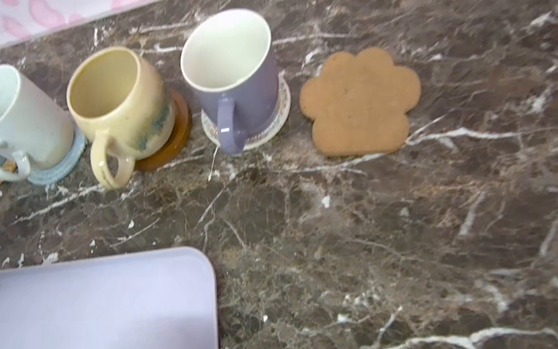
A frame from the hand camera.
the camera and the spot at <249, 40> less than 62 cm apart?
yep

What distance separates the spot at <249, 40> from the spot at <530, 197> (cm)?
27.5

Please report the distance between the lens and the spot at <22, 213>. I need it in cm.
35.9

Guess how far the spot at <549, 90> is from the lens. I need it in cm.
33.0

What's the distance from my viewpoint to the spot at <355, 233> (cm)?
29.7

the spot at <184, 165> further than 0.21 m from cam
yep

